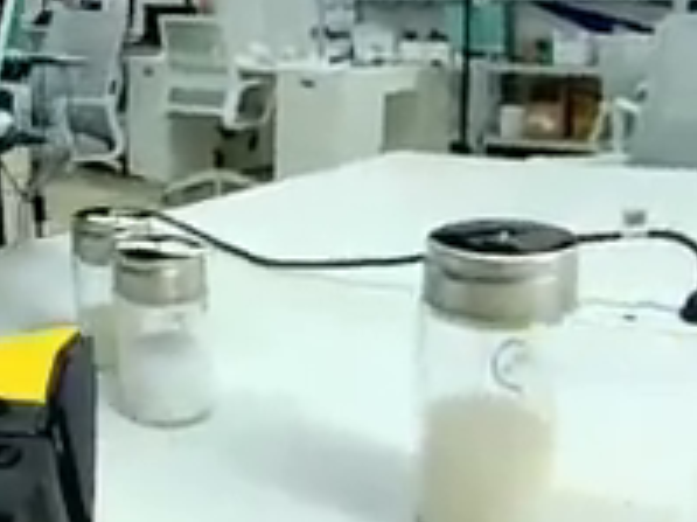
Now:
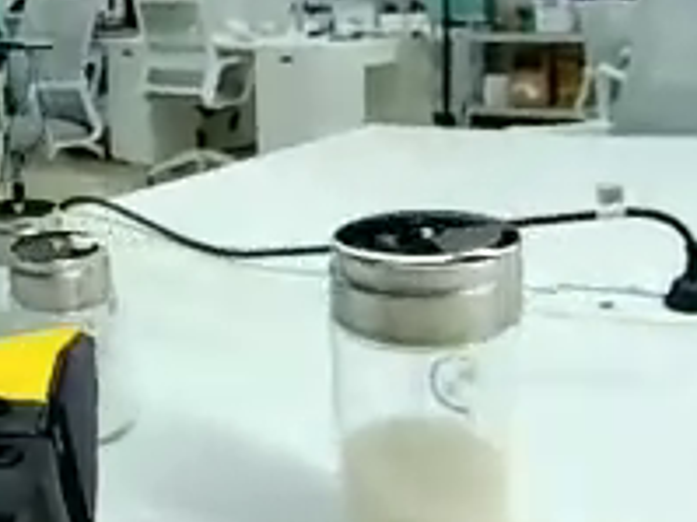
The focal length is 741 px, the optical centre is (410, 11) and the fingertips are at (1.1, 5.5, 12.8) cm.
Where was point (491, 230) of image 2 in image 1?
[553, 235]
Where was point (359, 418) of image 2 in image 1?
[430, 393]
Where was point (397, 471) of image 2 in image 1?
[459, 438]
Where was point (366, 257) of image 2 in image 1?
[455, 253]
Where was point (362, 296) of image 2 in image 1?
[453, 282]
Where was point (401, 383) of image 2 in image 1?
[465, 364]
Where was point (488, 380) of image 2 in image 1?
[539, 363]
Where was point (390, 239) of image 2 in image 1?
[475, 240]
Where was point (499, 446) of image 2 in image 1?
[546, 419]
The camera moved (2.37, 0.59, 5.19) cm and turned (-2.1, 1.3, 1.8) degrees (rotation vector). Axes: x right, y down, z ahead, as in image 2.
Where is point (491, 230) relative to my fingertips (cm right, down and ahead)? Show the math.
In image 1: (553, 235)
Lens distortion: too large to triangulate
Estimated depth ≈ 20.2 cm
Right of the camera ≈ 2.3 cm
Down from the camera ≈ 6.2 cm
From the fingertips = (right, down, depth) − fingertips = (2.3, 6.2, 20.2) − (1.1, 5.5, 12.8) = (1.2, 0.7, 7.4) cm
Between the fingers? no
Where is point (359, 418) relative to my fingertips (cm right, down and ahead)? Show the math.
In image 1: (430, 393)
Lens distortion: too large to triangulate
Estimated depth ≈ 18.6 cm
Right of the camera ≈ -1.5 cm
Down from the camera ≈ 11.5 cm
From the fingertips = (right, down, depth) − fingertips = (-1.5, 11.5, 18.6) − (1.1, 5.5, 12.8) = (-2.6, 6.0, 5.8) cm
Between the fingers? no
